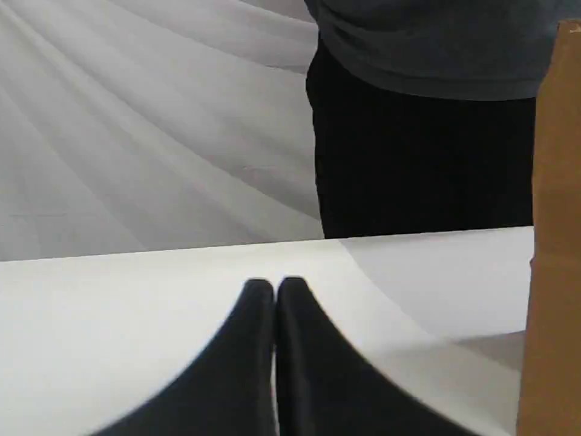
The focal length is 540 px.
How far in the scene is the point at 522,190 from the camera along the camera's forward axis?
2.428 ft

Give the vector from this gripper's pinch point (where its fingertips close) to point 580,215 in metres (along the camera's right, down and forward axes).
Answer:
(0.169, -0.024, 0.199)

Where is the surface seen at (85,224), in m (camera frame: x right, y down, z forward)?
(-0.498, 0.017, 1.309)

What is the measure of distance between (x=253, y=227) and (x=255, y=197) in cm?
8.2

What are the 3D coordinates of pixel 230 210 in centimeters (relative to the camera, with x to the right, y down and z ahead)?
(-14.6, -1.9, 133.0)

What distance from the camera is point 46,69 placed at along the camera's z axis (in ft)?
3.778

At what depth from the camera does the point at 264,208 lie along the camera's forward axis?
52.50 inches

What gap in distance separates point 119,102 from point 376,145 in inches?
27.62

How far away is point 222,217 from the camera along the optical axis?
52.62 inches

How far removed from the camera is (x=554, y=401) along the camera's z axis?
37.1cm

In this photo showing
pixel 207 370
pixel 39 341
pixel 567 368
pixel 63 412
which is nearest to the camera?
pixel 207 370

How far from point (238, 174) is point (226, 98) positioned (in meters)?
0.185

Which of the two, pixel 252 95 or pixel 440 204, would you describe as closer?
pixel 440 204

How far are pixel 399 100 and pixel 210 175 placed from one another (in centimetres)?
68.2

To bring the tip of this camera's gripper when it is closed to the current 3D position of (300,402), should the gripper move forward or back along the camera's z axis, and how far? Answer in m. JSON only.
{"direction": "back", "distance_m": 0.049}

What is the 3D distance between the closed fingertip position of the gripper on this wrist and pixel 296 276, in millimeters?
529

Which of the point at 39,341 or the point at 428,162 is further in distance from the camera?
the point at 428,162

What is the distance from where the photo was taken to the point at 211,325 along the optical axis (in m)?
0.563

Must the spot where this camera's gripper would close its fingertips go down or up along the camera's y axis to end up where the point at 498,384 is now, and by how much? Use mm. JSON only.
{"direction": "down", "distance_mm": 111}

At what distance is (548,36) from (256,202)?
0.813 m

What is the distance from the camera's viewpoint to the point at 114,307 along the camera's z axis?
2.005 ft

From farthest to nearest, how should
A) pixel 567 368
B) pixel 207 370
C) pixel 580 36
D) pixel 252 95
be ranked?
pixel 252 95, pixel 567 368, pixel 580 36, pixel 207 370

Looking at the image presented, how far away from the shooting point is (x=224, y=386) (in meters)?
0.074

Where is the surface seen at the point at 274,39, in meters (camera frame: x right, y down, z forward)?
(-0.034, -0.384, 1.153)

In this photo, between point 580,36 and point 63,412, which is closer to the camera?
point 580,36

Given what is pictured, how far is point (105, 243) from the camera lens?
1.334 meters

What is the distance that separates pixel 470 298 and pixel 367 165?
0.240m
